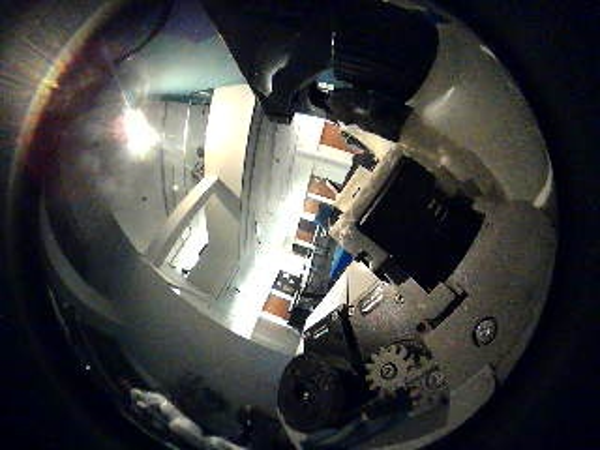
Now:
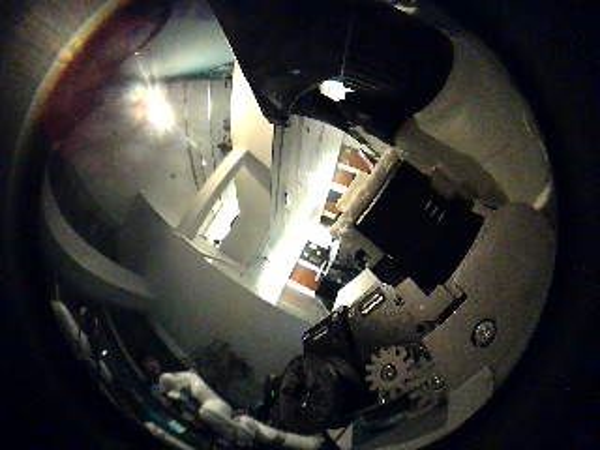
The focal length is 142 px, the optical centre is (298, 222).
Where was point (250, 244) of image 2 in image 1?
[219, 275]
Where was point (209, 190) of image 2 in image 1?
[178, 216]
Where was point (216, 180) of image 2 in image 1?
[186, 207]
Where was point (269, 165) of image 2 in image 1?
[239, 194]
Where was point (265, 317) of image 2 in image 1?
[237, 350]
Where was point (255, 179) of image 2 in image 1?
[226, 207]
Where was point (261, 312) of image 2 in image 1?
[232, 344]
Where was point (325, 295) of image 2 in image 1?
[297, 323]
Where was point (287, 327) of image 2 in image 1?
[261, 359]
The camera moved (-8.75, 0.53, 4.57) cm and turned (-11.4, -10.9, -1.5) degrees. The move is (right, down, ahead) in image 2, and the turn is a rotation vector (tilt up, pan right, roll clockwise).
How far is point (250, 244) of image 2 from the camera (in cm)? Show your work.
Match in image 1: (219, 275)
Lens distortion: too large to triangulate
Depth ~ 465.8 cm
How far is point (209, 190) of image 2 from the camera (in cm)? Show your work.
Match in image 1: (178, 216)
Lens distortion: too large to triangulate
Depth ~ 307.1 cm
